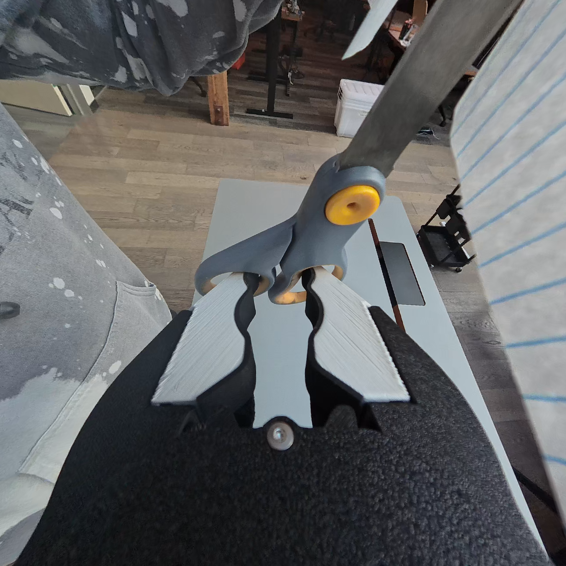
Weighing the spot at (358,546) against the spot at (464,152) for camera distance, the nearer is the spot at (358,546).
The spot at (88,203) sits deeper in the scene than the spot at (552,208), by 66.7 in.
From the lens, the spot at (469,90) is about 3.1 in away.
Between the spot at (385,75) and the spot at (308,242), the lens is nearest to the spot at (308,242).
